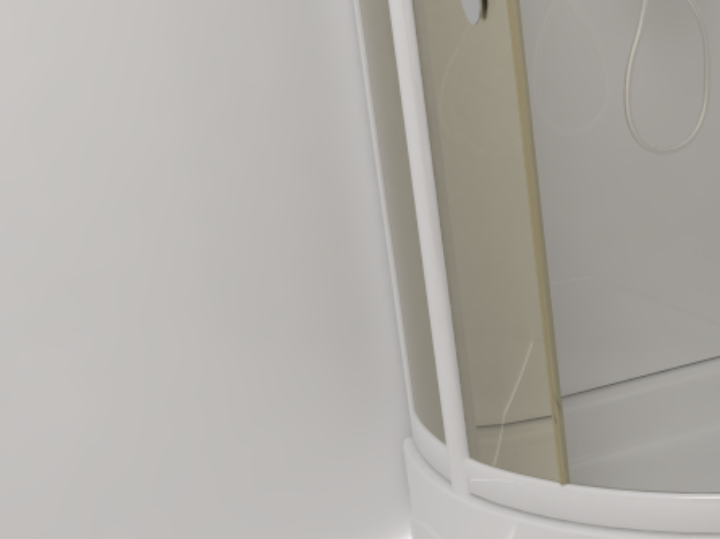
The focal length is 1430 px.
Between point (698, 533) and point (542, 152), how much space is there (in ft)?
2.99

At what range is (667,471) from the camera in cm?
284

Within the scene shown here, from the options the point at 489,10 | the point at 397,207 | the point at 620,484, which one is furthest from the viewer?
the point at 620,484

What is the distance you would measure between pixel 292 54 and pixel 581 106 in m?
0.60

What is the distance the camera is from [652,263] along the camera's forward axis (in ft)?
9.79

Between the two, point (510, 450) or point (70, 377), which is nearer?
point (510, 450)

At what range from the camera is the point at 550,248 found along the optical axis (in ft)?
9.52

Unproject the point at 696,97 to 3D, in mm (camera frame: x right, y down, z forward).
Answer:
(701, -358, 2950)

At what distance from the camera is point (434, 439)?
265cm

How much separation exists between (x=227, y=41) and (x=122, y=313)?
1.74 ft

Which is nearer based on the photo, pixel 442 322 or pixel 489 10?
pixel 489 10

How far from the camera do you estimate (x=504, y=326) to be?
2359mm

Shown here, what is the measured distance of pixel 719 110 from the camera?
2971 mm

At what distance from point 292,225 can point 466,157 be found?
53 cm

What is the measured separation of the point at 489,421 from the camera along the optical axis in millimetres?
2451

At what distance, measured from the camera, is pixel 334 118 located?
8.97 feet

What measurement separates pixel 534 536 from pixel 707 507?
1.04 feet

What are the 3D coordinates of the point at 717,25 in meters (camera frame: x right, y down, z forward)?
(0.74, -0.51, 2.93)

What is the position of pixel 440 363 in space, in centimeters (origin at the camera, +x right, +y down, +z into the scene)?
(14, 16, 250)

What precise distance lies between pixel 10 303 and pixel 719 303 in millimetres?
1461

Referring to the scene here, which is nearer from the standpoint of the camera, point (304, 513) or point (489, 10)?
point (489, 10)

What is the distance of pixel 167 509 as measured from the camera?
276 centimetres

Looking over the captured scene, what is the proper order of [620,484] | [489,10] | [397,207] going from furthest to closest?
[620,484], [397,207], [489,10]
